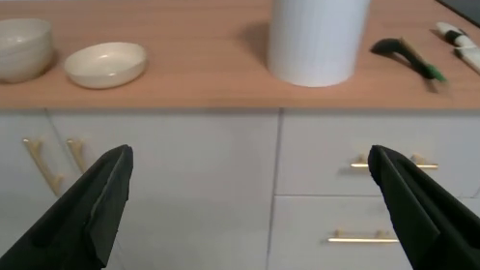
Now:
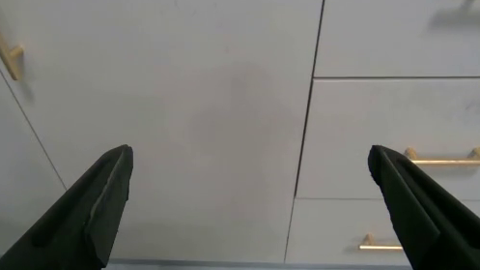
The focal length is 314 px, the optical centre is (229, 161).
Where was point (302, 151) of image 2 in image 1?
[272, 230]
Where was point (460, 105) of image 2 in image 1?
[366, 209]
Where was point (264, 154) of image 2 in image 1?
[247, 231]
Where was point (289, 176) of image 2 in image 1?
[264, 243]
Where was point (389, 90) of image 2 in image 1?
[321, 202]
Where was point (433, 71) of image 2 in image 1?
[346, 194]
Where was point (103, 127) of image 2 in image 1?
[145, 216]
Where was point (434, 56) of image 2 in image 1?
[344, 188]
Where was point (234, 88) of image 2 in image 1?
[227, 201]
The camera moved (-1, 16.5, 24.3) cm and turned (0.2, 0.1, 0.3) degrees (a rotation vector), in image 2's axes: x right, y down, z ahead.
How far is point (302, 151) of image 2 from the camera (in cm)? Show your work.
Same point in image 1: (272, 230)
Lens distortion: small
Without the rotation = (272, 230) rotated by (-0.2, -0.1, -0.3) degrees = (272, 231)
Shift in y = 231 - 151 = 80 px
Pixels from centre = 231 - 161 = 70 px
Depth = (focal length * move down - pixels from centre * move ahead) / shift = (314 * 16.5 - 70 * 24.3) / 80 = (5181 - 1701) / 80 = 3480 / 80 = 43.5 cm
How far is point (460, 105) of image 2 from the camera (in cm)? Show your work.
Same point in image 1: (366, 209)
Lens distortion: small
Without the rotation = (366, 209) rotated by (-0.2, -0.1, -0.3) degrees = (366, 209)
Shift in y = 209 - 105 = 104 px
Pixels from centre = 209 - 161 = 48 px
Depth = (focal length * move down - pixels from centre * move ahead) / shift = (314 * 16.5 - 48 * 24.3) / 104 = (5181 - 1166.4) / 104 = 4014.6 / 104 = 38.6 cm
